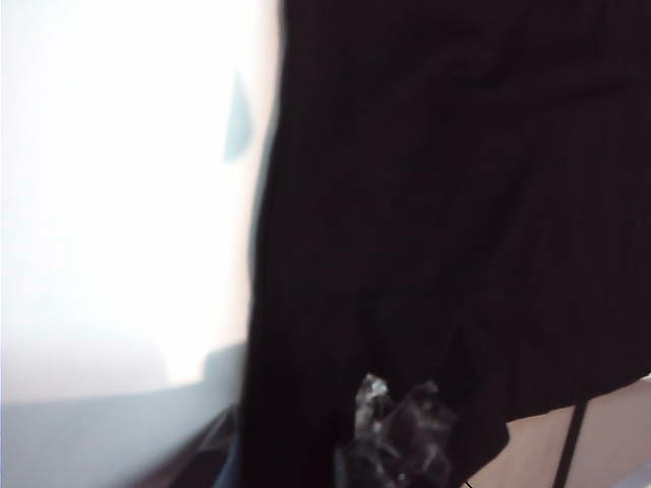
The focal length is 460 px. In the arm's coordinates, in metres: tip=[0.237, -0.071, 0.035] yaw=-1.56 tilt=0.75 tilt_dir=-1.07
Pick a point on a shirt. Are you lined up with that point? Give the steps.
Shirt: at (438, 203)
Spot straight below the gripper: (243, 392)
Gap right in the image ≈ 0.072 m
Gap up in the image ≈ 0.041 m
Image right, in the arm's axes = (cos(yaw), sin(yaw)) = (cos(-1.56), sin(-1.56)) = (0.011, -1.000)
Image up, in the arm's axes = (-sin(yaw), cos(yaw)) = (1.000, 0.011)
Move = gap right × image right + gap up × image up = 0.072 × (0.011, -1.000) + 0.041 × (1.000, 0.011) = (0.042, -0.072) m
New position = tip + move = (0.237, -0.071) + (0.042, -0.072) = (0.279, -0.143) m
Distance to move = √(0.042² + (-0.072)²) = 0.083 m
Lined up (within 0.02 m)? 0.083 ≥ 0.02, so no
